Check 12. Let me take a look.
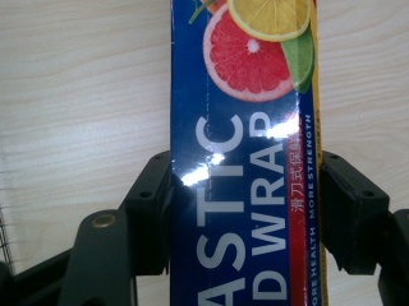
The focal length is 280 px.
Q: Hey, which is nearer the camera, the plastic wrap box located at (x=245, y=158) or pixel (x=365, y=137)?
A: That would be the plastic wrap box located at (x=245, y=158).
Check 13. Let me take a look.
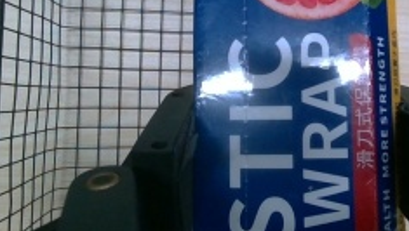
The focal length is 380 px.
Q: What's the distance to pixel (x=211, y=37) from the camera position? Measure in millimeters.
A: Depth: 85 mm.
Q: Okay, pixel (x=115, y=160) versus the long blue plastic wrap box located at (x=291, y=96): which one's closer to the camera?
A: Looks like the long blue plastic wrap box located at (x=291, y=96).
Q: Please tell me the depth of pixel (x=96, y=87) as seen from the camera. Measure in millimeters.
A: Close to 260 mm.
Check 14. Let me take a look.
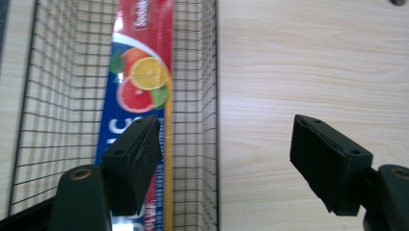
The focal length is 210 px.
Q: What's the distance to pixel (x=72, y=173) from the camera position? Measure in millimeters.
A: I'd say 65 mm.
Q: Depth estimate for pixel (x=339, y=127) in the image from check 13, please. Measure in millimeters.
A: Approximately 80 mm.
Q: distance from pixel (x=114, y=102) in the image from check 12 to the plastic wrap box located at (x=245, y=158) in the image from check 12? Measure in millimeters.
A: Close to 160 mm.
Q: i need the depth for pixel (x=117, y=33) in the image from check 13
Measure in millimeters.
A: It's 258 mm away.
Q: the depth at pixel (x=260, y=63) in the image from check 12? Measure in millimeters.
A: 86 mm.
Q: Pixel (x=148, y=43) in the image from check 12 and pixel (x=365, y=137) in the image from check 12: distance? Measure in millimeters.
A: Around 198 mm, point to point.
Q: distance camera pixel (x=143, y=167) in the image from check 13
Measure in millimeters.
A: About 74 mm.
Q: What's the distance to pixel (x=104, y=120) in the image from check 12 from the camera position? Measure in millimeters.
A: Pixel (x=104, y=120) in the image from check 12 sits about 214 mm away.
